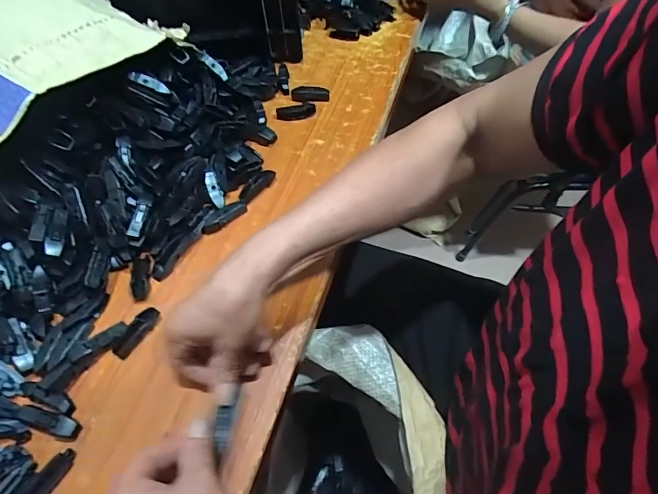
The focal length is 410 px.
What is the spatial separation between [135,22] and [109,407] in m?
0.42

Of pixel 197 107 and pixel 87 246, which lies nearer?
pixel 87 246

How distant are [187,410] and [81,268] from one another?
18.0 centimetres

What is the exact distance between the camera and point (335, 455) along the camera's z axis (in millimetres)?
777

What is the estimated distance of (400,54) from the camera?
0.62 meters

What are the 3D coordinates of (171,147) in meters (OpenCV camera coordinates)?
(-0.175, -0.110, 0.461)

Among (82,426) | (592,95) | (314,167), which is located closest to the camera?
(592,95)

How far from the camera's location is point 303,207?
0.34 metres

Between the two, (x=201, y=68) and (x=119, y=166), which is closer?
(x=119, y=166)

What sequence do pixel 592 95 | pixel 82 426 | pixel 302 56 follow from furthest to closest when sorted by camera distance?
pixel 302 56 > pixel 82 426 > pixel 592 95

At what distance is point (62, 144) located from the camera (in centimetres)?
42.6

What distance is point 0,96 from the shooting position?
0.38 metres

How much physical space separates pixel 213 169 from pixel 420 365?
33.7cm

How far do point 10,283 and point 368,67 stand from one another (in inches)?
20.25

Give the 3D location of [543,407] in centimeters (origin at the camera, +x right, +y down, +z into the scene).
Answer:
(12.8, 9.5, 24.5)

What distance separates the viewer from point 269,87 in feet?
1.86

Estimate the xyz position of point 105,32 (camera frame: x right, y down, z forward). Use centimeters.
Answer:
(-24.0, -23.0, 44.7)

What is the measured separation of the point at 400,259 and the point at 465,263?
0.59 meters

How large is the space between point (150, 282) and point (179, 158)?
14.3cm

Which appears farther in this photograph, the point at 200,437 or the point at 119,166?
the point at 119,166

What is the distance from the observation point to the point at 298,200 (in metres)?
0.49

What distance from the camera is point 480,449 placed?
1.019 feet

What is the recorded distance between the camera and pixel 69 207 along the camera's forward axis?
425mm
